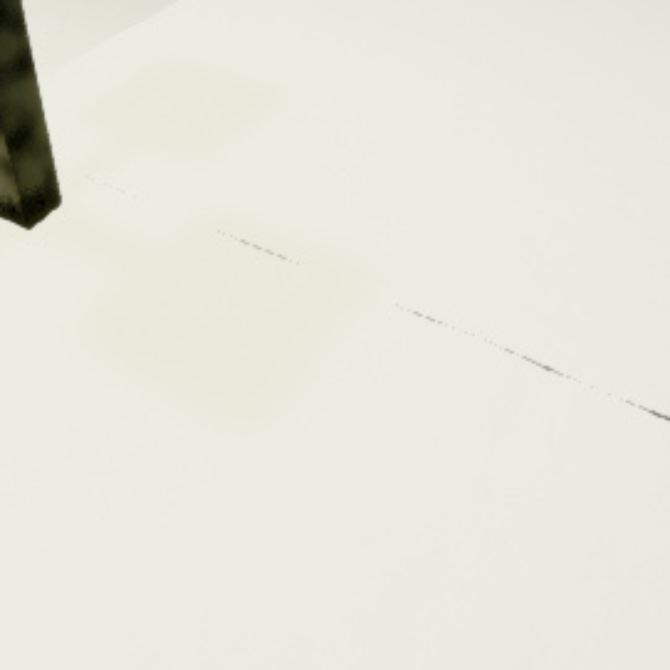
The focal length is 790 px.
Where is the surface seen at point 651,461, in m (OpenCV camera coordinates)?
(0.75, 0.28, 2.17)

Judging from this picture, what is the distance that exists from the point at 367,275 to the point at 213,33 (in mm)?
1954

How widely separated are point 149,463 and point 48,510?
268 mm

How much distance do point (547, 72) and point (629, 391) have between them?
1.82 meters

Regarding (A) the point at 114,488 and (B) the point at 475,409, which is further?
(B) the point at 475,409

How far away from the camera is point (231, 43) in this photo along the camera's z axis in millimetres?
3729

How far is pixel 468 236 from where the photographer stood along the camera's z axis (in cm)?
274

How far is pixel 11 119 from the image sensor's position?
2358mm

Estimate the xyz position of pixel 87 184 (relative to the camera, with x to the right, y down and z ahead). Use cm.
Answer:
(-95, -58, 287)

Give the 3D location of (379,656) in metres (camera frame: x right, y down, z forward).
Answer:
(0.07, 0.63, 1.79)

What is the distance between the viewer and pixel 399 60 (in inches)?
143

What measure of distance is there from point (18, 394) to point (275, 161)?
1.36m

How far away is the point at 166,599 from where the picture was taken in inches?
71.7

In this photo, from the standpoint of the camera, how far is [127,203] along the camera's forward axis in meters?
2.80

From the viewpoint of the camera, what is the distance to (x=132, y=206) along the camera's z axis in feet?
9.14

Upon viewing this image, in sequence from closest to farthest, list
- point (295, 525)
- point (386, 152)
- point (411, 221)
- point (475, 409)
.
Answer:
point (295, 525)
point (475, 409)
point (411, 221)
point (386, 152)

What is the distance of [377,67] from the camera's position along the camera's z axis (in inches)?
141

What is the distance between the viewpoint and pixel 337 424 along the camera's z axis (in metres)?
2.17

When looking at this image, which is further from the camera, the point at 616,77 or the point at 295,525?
the point at 616,77

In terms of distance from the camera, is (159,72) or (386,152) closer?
(386,152)

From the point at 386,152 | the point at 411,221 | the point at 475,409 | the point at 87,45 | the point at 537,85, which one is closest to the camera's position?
the point at 475,409

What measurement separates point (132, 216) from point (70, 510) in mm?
1162

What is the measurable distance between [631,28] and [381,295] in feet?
7.72
